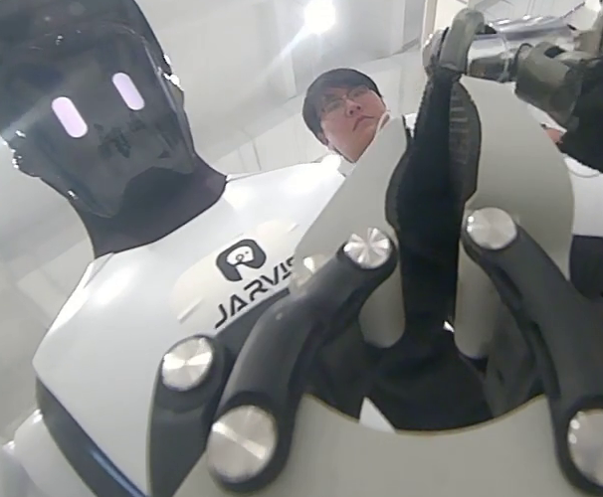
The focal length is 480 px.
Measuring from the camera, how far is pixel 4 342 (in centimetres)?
537.6

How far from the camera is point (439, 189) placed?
114 mm

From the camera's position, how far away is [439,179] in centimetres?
11.3

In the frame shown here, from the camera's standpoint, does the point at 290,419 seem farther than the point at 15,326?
No

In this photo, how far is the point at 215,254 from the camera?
1.287 ft

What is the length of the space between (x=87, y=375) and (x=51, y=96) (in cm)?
23.8

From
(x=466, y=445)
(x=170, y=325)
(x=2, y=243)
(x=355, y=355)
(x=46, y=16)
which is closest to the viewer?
(x=466, y=445)

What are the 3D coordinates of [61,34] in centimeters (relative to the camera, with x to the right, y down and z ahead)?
(-21.1, -18.6, 44.2)

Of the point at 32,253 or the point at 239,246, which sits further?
the point at 32,253

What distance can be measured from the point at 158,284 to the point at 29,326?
557.0cm

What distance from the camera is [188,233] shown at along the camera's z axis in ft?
1.38

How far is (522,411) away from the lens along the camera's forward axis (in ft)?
0.21

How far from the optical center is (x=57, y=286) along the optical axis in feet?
17.27

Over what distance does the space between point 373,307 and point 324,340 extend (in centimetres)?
1.3

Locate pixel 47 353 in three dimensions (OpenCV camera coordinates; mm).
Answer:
(-177, 71, 416)

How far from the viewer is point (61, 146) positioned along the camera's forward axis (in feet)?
1.54

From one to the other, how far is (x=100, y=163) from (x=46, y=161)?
0.135 feet

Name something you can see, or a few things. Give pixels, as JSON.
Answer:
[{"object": "person", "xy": [347, 108]}]
